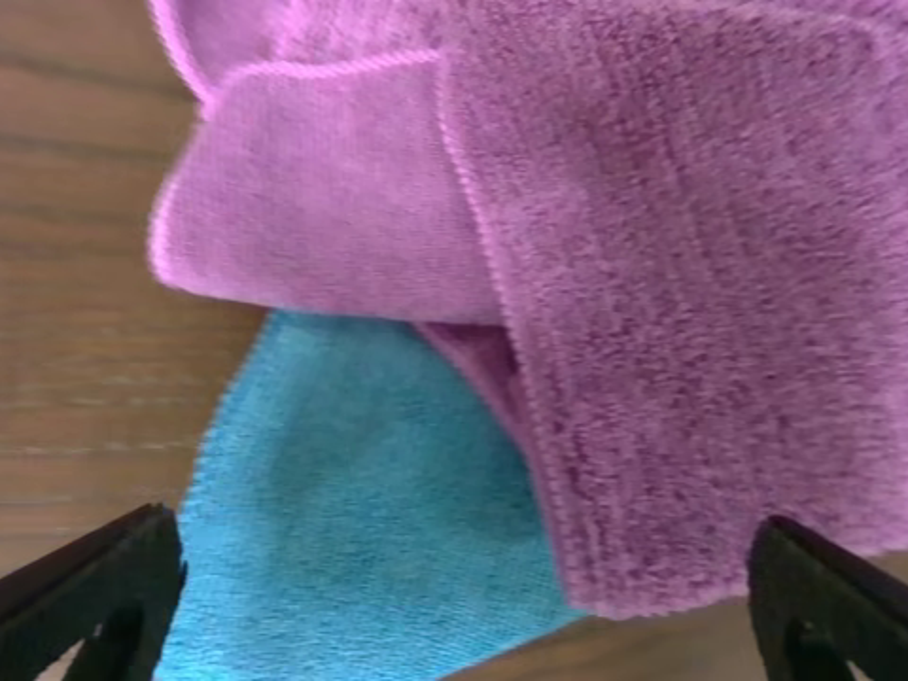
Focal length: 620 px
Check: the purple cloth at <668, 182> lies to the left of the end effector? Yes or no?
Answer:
no
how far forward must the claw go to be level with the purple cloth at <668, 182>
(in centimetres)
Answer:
6.1
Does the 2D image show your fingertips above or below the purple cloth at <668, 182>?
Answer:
below
